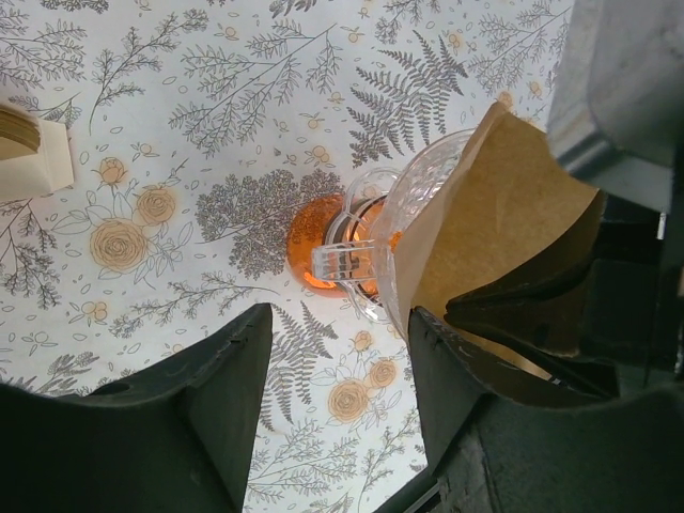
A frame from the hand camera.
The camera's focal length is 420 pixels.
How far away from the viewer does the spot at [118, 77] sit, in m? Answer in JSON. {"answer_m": 0.31}
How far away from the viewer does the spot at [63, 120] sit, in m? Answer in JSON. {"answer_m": 0.30}
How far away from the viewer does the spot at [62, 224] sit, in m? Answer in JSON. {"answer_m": 0.30}
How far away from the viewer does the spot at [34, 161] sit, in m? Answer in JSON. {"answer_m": 0.29}
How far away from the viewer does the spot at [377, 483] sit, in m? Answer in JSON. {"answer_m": 0.40}
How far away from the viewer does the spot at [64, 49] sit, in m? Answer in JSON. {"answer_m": 0.30}
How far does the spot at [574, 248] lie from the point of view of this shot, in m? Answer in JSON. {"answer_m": 0.12}
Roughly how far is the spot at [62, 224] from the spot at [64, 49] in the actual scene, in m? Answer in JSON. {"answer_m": 0.13}
